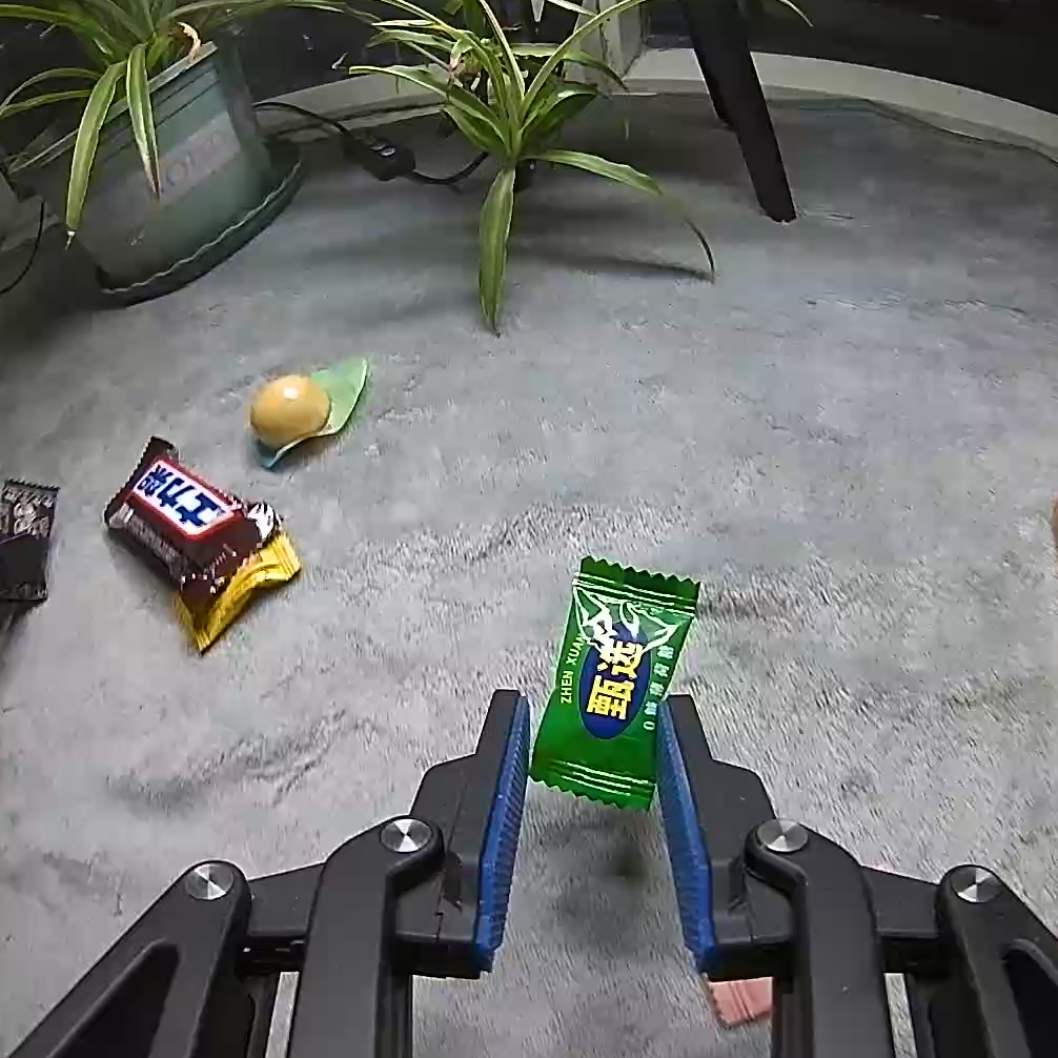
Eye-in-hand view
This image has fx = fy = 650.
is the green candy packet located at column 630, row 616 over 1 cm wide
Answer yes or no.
Yes.

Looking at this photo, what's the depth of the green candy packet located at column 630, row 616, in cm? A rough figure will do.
13 cm.

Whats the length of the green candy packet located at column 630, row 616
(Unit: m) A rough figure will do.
0.05 m.

